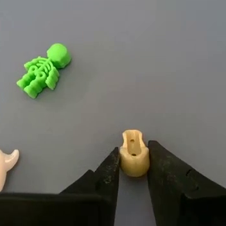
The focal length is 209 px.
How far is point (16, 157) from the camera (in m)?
0.109
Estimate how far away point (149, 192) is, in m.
0.084
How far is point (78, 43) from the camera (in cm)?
13.1
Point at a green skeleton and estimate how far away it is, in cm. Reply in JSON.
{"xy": [45, 69], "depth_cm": 11.5}
